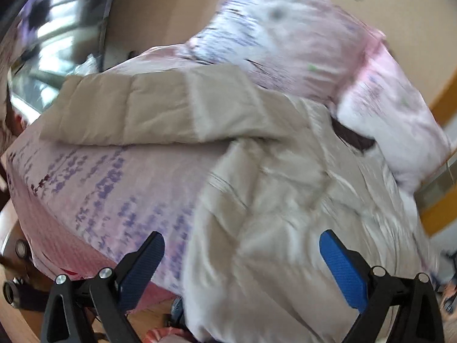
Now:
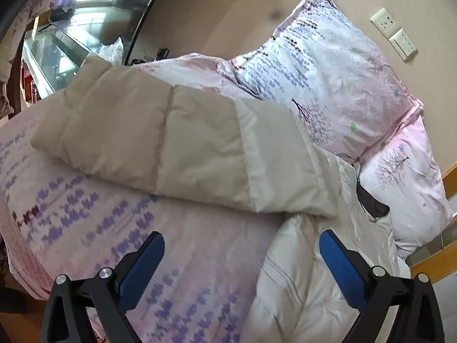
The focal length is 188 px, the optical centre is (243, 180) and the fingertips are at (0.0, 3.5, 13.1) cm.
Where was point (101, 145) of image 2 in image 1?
[85, 125]
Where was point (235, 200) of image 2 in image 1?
[181, 135]
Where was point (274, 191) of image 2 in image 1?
[214, 123]
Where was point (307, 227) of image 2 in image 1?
[252, 147]
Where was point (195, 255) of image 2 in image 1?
[154, 180]
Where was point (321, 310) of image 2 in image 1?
[273, 218]
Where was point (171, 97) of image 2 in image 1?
[131, 83]
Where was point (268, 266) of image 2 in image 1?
[209, 177]
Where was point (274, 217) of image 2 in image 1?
[223, 145]
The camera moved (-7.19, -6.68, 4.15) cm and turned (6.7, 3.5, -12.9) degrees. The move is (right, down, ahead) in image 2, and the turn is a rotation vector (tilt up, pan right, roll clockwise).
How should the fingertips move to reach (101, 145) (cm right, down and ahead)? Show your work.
In image 1: (85, 125)
Lens distortion: too large to triangulate
Depth: about 12.2 cm
Right of the camera: about -12.0 cm
Down from the camera: about -2.9 cm
Offset = (right, down, depth) - fingertips = (-12.0, -2.9, 12.2) - (0.0, 3.5, 13.1) = (-12.0, -6.4, -0.9) cm
If I closed now, would that point be between the fingertips? no
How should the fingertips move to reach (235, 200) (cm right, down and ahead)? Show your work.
In image 1: (181, 135)
Lens distortion: too large to triangulate
Depth: about 17.9 cm
Right of the camera = (x - centre x) * depth / focal length = (235 - 243) * 17.9 / 188 = -0.8 cm
Down from the camera = (y - centre y) * depth / focal length = (200 - 180) * 17.9 / 188 = 1.9 cm
Offset = (right, down, depth) - fingertips = (-0.8, 1.9, 17.9) - (0.0, 3.5, 13.1) = (-0.8, -1.6, 4.8) cm
If I closed now, would that point be between the fingertips? no
